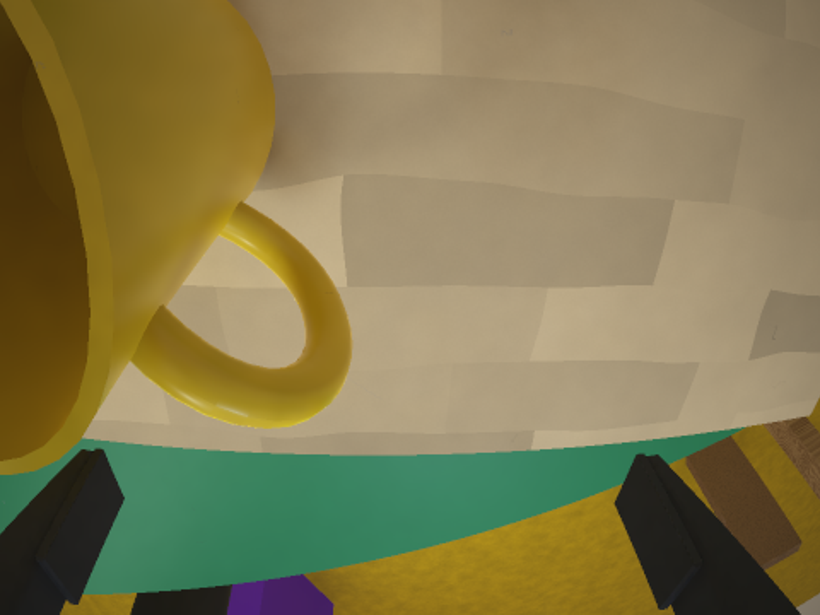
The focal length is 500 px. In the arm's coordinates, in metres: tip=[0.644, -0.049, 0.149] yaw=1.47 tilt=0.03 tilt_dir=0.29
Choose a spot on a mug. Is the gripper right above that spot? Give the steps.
Mug: at (0, 228)
Spot straight below the gripper: (368, 306)
Offset right in the picture ≈ -0.102 m
Offset up in the picture ≈ 0.042 m
Picture right, in the arm's axes = (cos(yaw), sin(yaw)) = (cos(1.47), sin(1.47)) = (0.101, 0.995)
Picture up, in the arm's axes = (-sin(yaw), cos(yaw)) = (-0.995, 0.101)
Move = offset right × picture right + offset up × picture up = -0.102 × (0.101, 0.995) + 0.042 × (-0.995, 0.101) = (-0.052, -0.097) m
Goal = tip + move = (0.644, -0.049) + (-0.052, -0.097) = (0.592, -0.146) m
Length of the move = √((-0.052)² + (-0.097)²) = 0.110 m
Lined up (within 0.02 m)? 0.110 ≥ 0.02, so no
